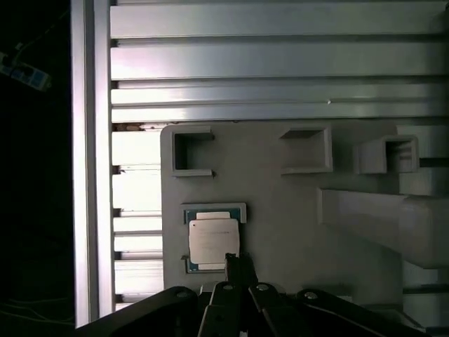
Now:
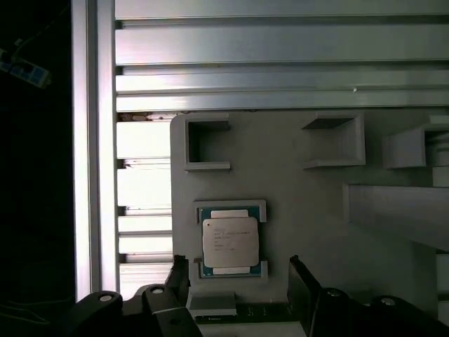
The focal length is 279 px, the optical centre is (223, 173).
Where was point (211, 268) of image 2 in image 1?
[196, 264]
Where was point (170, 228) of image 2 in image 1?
[160, 228]
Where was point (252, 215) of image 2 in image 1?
[234, 217]
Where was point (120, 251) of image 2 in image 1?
[115, 249]
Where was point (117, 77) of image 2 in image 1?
[112, 91]
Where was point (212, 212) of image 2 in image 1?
[198, 214]
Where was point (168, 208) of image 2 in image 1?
[159, 210]
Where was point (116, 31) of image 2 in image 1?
[112, 49]
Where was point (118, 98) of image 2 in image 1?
[113, 110]
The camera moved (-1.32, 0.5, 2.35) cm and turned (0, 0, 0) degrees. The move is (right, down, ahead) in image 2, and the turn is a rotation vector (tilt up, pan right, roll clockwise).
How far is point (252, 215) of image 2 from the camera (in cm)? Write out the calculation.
Match in image 1: (234, 217)
Lens distortion: small
Without the rotation = (234, 217) rotated by (0, 0, 0) degrees = (234, 217)
Parallax in x = 234 − 252 = -18 px
Pixels from centre = 234 − 223 = 11 px
Depth = (focal length × move right − pixels from centre × move ahead) / parallax = (279 × (-1.32) − 11 × 2.35) / (-18) = (-368.28 − 25.85) / (-18) = -394.13 / (-18) = 21.9 cm
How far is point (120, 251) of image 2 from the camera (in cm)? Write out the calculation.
Match in image 1: (115, 249)
Lens distortion: small
Without the rotation = (115, 249) rotated by (0, 0, 0) degrees = (115, 249)
Parallax in x = 115 − 120 = -5 px, too small to triangulate
Depth by eye ≈ 23.4 cm
